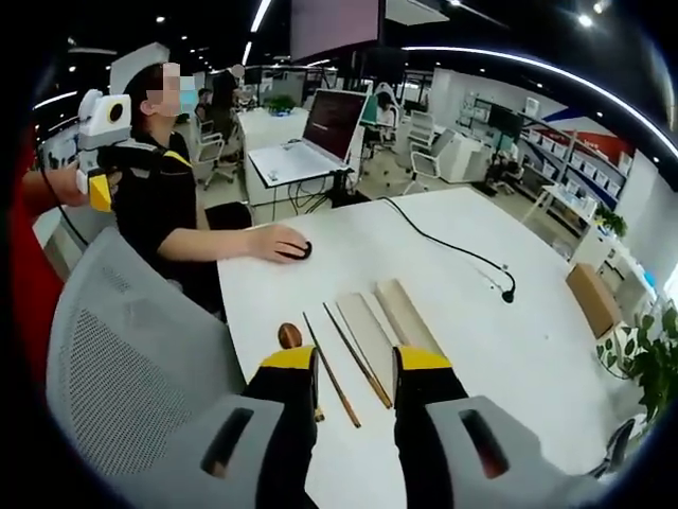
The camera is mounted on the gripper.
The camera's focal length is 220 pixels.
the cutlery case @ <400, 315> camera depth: 406 mm
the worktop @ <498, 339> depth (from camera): 382 mm
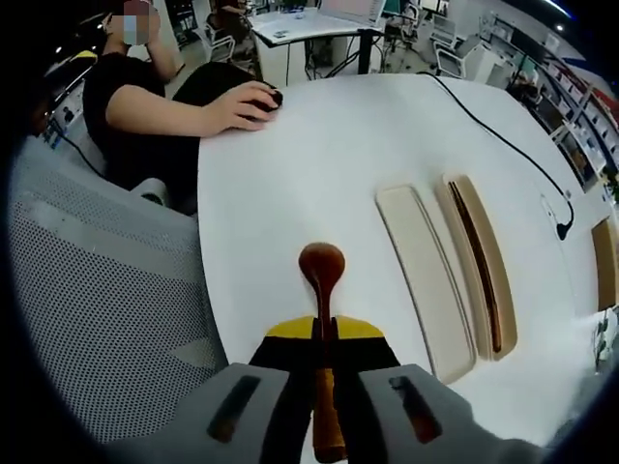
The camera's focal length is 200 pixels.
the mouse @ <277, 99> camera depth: 303 mm
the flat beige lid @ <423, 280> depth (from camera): 189 mm
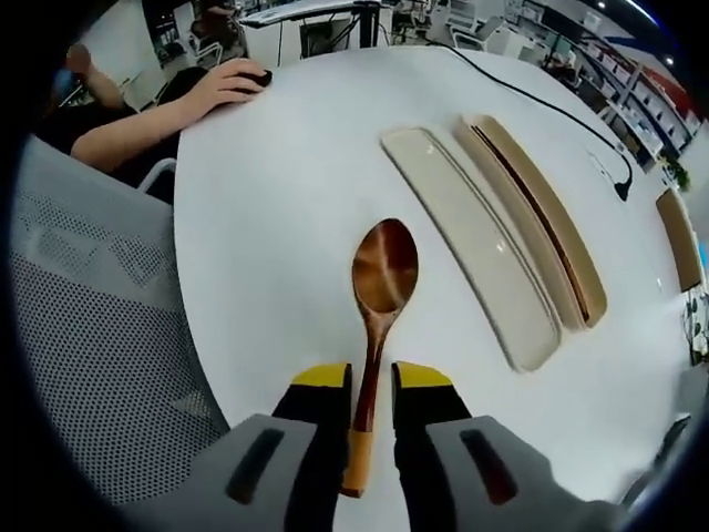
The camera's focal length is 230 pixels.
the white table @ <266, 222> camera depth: 168 mm
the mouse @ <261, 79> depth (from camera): 246 mm
